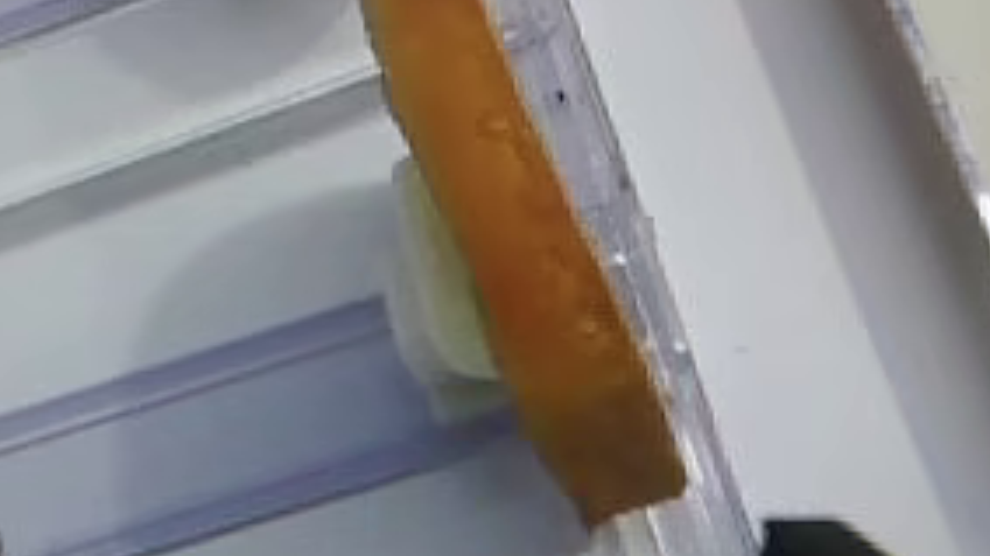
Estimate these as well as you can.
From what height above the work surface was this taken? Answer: 31.5 centimetres
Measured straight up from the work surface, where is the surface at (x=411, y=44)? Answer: 9.4 centimetres
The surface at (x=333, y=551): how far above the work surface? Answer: 0.0 centimetres
